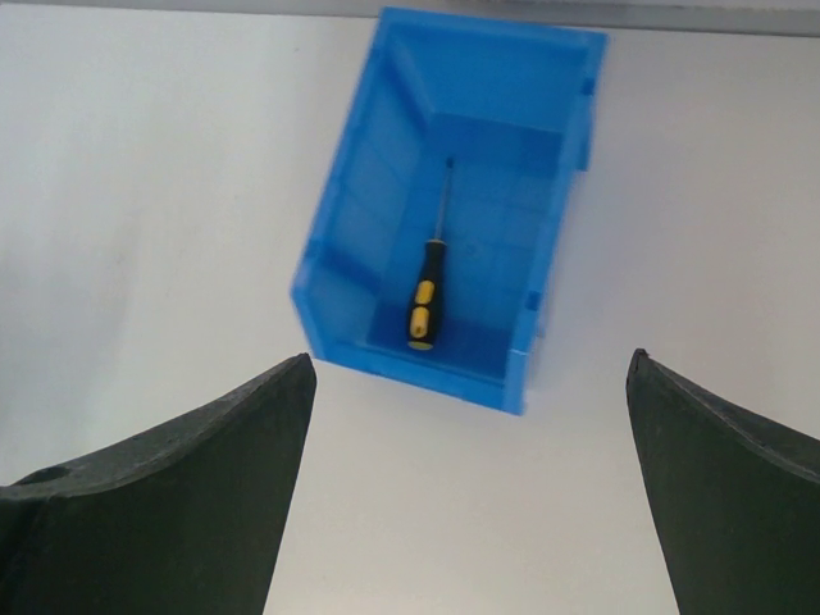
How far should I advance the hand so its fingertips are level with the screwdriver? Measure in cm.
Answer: 18.2 centimeters
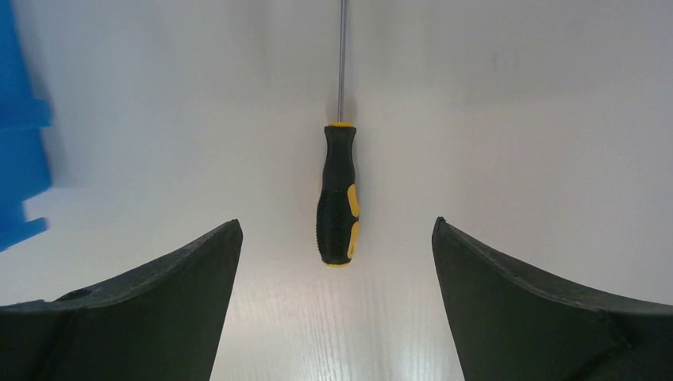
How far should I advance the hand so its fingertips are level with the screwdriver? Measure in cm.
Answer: 2.7 centimeters
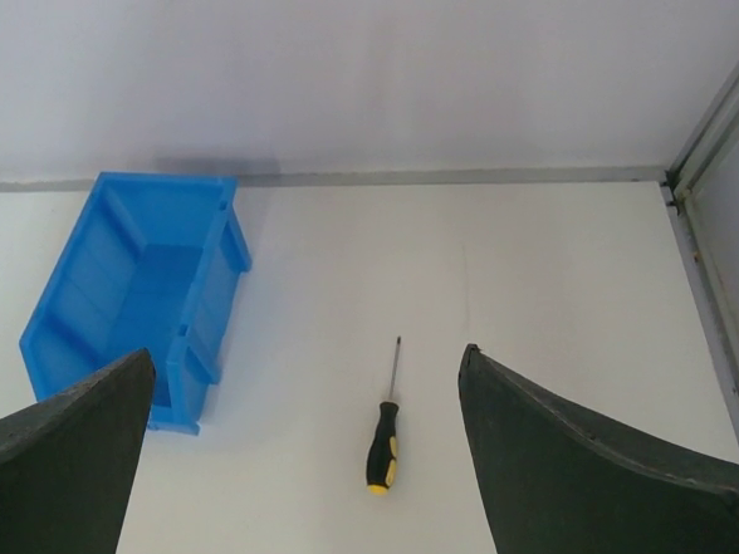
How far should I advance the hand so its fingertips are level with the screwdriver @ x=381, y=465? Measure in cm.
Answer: 10.3 centimeters
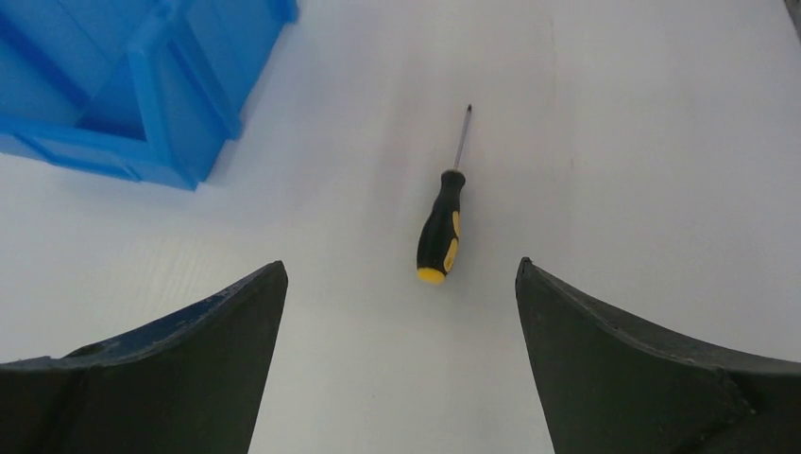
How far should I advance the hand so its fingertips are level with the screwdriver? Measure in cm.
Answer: 7.2 centimeters
